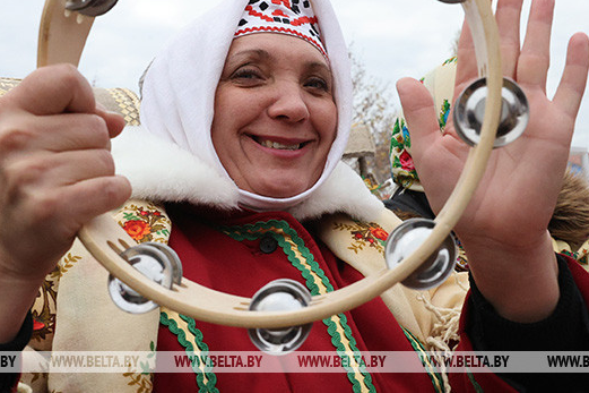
I want to know how far the white fur trim at <218, 190> is from the camera.
A: 21.5 cm
B: 10.6 cm
C: 43.6 cm
D: 88.3 cm
D

How far do you reckon the white headscarf at <204, 69> is from the embroidered headband at <280, 13>?
A: 5.8 cm
B: 3.1 cm
C: 10.9 cm
C

Quick one: depth of the white headscarf at <204, 69>?
A: 56.6 cm
B: 34.3 cm
C: 93.3 cm
C

Estimate depth: the embroidered headband at <280, 13>.
A: 64.4 cm
B: 96.4 cm
C: 144.2 cm
B

